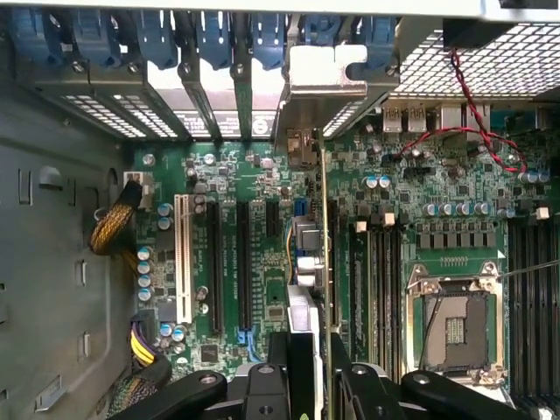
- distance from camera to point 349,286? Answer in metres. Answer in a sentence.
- That's 0.250 m.
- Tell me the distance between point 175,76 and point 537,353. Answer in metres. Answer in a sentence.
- They're about 0.314 m apart.
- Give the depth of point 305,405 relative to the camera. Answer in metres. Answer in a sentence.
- That's 0.121 m.
